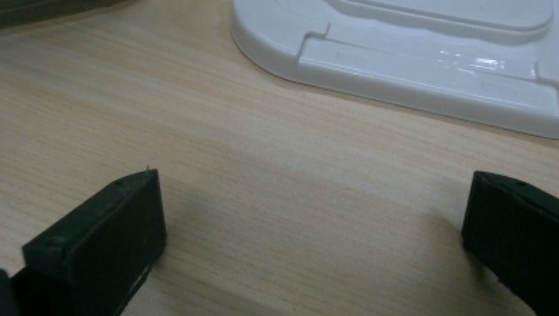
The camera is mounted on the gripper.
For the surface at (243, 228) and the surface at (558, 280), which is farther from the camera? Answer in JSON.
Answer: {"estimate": "surface at (243, 228)"}
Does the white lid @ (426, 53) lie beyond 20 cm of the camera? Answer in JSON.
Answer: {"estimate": false}
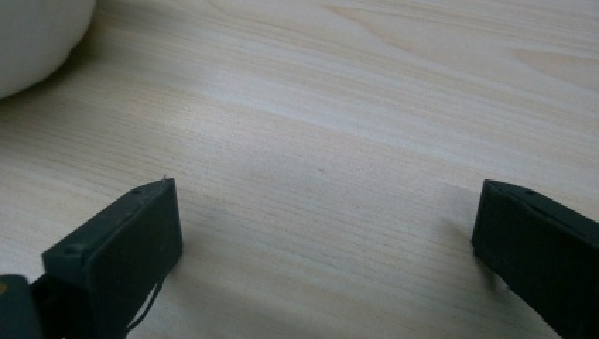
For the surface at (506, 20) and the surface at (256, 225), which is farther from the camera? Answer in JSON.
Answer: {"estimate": "surface at (506, 20)"}
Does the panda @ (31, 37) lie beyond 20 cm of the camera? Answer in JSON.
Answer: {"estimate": false}
